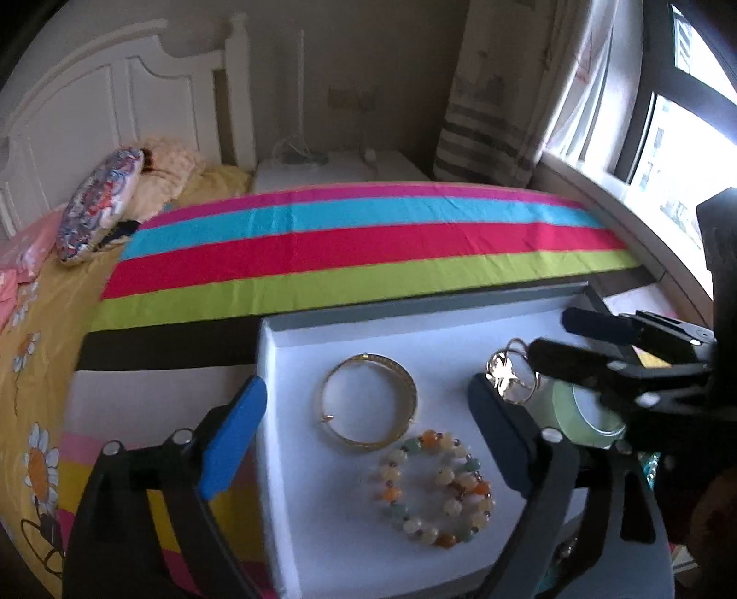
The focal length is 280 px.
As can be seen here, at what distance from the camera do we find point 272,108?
74.1 centimetres

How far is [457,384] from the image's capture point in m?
0.180

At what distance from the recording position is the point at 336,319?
0.185m

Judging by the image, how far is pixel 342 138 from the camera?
88.8cm

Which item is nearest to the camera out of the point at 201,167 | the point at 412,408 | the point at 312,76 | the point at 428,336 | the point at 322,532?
the point at 322,532

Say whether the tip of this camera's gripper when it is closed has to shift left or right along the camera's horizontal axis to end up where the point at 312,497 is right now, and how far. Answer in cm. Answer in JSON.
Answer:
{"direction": "left", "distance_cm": 3.0}

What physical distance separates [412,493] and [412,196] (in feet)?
1.148

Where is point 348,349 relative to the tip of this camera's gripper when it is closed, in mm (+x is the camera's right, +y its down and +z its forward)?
(-13, -3, 61)

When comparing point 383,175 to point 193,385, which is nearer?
point 193,385

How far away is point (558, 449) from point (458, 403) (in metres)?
0.114

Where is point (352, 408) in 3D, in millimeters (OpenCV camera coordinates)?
(-9, 64, 165)

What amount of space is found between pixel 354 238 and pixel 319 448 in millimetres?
209

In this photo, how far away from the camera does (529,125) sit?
19.34 inches

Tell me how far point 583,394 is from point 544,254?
194 mm

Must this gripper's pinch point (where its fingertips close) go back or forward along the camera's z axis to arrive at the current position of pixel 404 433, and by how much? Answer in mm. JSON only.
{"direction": "forward", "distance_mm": 22}

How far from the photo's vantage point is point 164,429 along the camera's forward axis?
0.463ft

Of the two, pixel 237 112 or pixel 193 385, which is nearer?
pixel 193 385

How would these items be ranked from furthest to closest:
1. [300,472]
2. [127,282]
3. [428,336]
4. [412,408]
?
[127,282] > [428,336] > [412,408] > [300,472]

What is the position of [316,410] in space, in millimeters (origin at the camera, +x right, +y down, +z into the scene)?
(-31, 65, 163)

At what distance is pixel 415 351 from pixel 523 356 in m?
0.086

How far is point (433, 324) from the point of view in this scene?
20.5cm

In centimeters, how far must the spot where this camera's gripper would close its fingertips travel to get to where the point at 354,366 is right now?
5.5

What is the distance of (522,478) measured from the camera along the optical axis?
61 mm

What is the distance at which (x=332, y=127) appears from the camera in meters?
0.848

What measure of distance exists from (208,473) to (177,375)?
0.145 m

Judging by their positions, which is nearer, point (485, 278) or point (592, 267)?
point (485, 278)

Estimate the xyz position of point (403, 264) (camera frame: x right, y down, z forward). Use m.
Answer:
(0.034, -0.037, 0.266)
